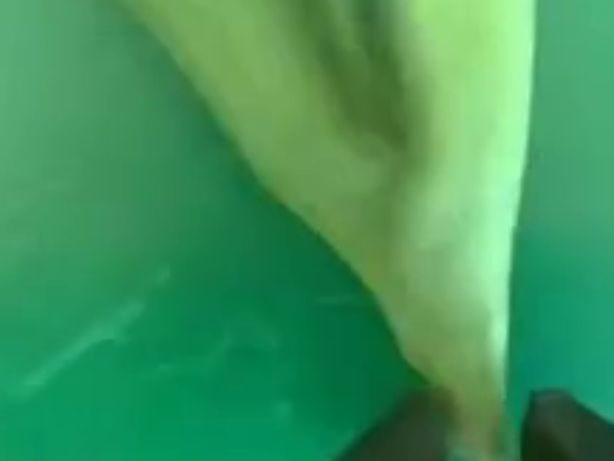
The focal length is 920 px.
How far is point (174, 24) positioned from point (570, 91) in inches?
1.87

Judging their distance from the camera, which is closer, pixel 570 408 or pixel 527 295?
pixel 570 408

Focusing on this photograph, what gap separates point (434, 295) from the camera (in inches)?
4.13

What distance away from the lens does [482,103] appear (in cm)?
10.4

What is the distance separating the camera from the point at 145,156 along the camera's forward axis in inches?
4.11

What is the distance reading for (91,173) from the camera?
0.343 feet

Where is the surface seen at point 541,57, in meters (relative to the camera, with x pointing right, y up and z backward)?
(0.028, 0.021, -0.109)

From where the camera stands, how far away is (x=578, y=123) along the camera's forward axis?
4.36 inches

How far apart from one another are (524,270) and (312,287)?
27 mm

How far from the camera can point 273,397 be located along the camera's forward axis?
109 mm

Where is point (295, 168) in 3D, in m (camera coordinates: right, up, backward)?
(-0.001, 0.007, -0.103)

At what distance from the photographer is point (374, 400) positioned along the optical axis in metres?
0.11

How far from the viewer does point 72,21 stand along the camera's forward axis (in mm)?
102

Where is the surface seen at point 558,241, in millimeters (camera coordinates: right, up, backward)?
(31, -1, -112)

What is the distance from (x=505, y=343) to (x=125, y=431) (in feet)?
0.15

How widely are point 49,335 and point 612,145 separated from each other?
0.07 m

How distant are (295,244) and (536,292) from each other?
1.21 inches

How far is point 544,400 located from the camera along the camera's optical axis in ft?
0.31

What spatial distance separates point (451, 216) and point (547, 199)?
0.01m
